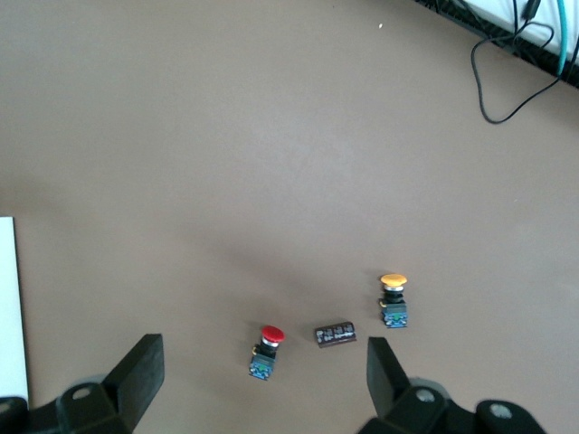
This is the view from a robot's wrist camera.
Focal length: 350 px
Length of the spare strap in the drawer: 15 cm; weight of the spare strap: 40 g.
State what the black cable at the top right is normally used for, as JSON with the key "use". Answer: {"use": "carrying electrical power or signals"}
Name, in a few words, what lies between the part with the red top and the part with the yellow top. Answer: a small dark rectangular block
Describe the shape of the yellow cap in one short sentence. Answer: The yellow cap is round, like a flat disc.
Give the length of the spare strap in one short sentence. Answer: The spare strap is 15 cm long.
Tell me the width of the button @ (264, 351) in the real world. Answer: 3.6 centimeters
